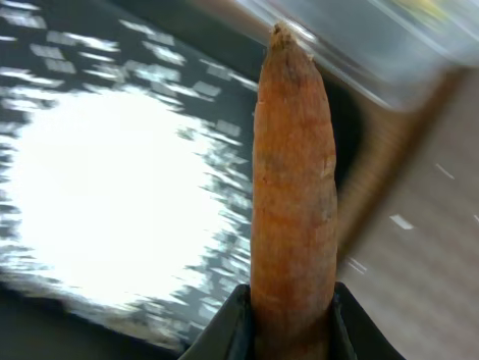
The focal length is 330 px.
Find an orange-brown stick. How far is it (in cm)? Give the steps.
Pixel: (296, 202)
Edges: (254, 195), (335, 195)
Apparent size = 335 − 254 = 81 px
Physical size ≈ 1.8 cm
Depth = focal length × physical size ÷ apparent size = 330 × 1.8 ÷ 81 = 7.3 cm
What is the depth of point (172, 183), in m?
0.19
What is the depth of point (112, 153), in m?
0.19
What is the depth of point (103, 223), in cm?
18.8
